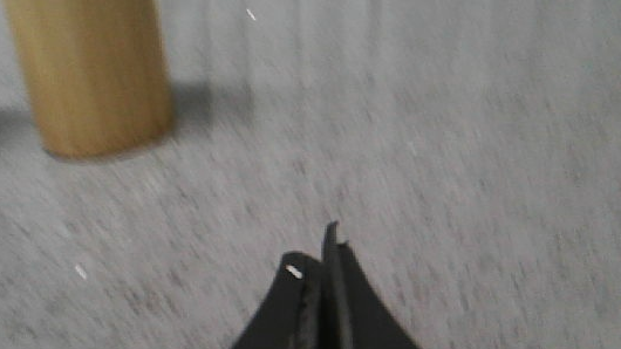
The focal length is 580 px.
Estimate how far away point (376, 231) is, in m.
0.268
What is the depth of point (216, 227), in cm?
27.5
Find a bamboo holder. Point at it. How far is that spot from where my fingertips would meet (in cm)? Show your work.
Where the fingertips would meet: at (322, 294), depth ≈ 11.7 cm
Bamboo holder: at (83, 33), depth ≈ 28.7 cm
Forward = object depth - fingertip depth = 28.7 - 11.7 = 17.0 cm
Right of the fingertips ≈ -11.4 cm
Down from the fingertips ≈ -8.3 cm
Distance = sqrt(forward^2 + right^2 + down^2) = sqrt(17.0^2 + (-11.4)^2 + (-8.3)^2) = 22.1 cm
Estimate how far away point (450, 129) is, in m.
0.349
